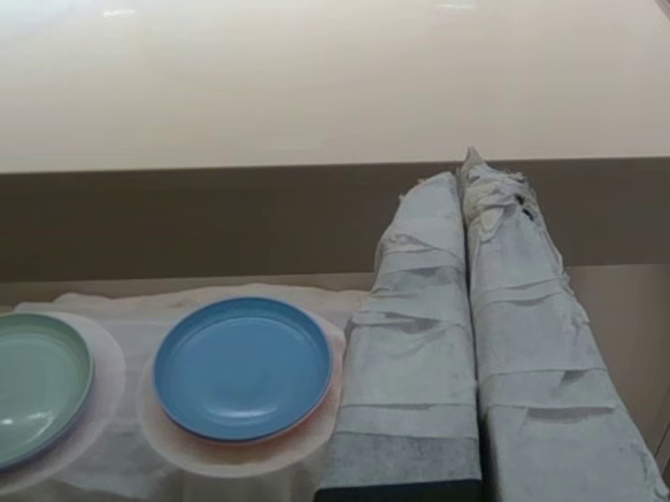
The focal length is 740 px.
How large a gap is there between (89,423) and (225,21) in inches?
18.40

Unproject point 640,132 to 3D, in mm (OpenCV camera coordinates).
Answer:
(196, -76, 453)

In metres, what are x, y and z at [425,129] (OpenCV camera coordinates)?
(0.058, -0.078, 0.465)

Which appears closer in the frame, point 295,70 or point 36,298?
point 295,70

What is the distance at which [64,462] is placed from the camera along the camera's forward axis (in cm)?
78.3

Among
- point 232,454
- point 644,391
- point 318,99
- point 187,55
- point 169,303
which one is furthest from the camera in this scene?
point 169,303

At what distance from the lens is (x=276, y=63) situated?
1.751 feet

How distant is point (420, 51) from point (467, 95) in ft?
0.228

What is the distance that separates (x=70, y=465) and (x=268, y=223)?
0.449m

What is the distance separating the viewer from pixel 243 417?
80.0 centimetres

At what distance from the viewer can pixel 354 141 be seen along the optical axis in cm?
45.8

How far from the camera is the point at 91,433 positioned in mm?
806

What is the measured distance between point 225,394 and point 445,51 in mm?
467

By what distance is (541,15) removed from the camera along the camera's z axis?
0.573m

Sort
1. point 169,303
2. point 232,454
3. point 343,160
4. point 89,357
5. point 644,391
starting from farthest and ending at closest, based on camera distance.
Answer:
point 169,303 → point 89,357 → point 232,454 → point 644,391 → point 343,160

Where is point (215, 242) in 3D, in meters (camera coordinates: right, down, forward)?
(-0.077, -0.005, 0.489)

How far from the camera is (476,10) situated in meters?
0.584

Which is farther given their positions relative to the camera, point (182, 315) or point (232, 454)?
point (182, 315)

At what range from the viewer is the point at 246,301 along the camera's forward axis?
889 mm

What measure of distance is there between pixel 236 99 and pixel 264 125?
0.129 feet

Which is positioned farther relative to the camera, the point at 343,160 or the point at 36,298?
the point at 36,298

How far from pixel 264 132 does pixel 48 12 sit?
0.856ft

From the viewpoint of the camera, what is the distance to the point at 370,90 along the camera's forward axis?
0.503 meters
